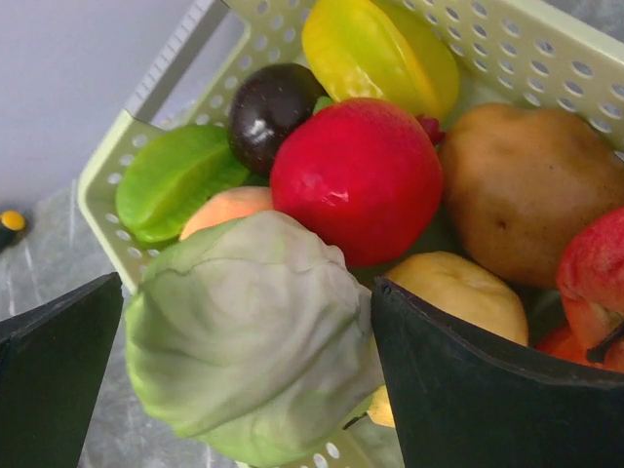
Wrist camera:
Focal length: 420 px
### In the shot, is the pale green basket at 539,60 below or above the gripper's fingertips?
Above.

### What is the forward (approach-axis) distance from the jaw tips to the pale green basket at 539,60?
About 2.8 in.

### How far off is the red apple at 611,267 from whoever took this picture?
About 4.5 in.

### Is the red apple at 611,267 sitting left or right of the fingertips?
Right.

